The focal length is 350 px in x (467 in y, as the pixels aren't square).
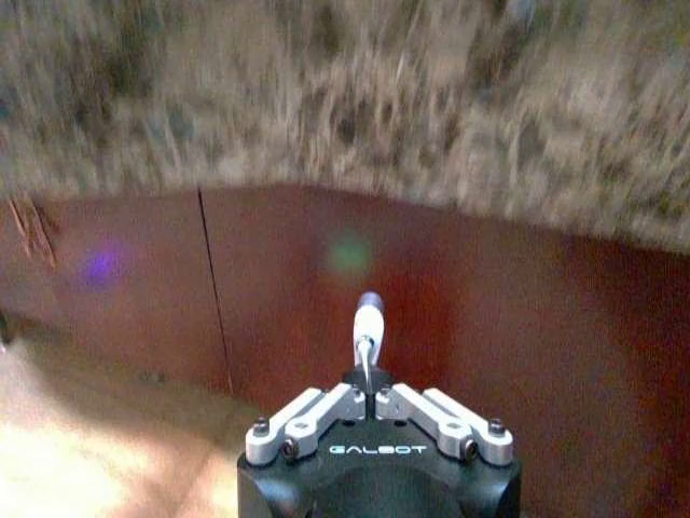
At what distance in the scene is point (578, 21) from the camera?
266 millimetres

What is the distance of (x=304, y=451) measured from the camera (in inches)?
4.72

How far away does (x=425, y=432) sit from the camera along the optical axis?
134mm
